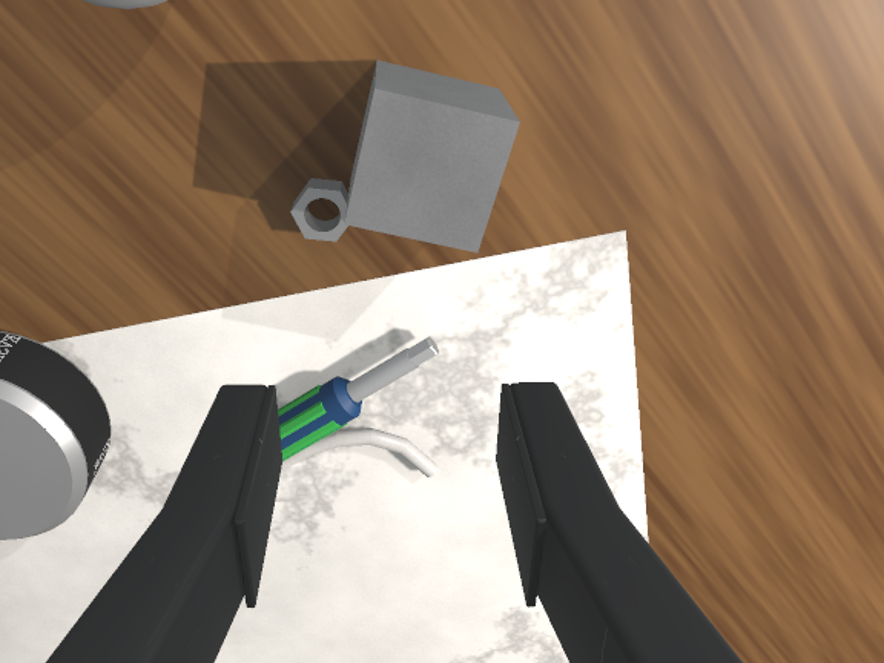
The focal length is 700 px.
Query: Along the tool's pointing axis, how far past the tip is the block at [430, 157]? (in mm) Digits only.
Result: 107
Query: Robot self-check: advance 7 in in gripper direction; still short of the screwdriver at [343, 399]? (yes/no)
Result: No.
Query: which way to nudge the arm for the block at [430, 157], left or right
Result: right
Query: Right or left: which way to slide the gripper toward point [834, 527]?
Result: right
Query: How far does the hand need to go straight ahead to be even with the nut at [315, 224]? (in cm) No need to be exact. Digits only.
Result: 14
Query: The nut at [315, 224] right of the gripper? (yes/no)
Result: No.
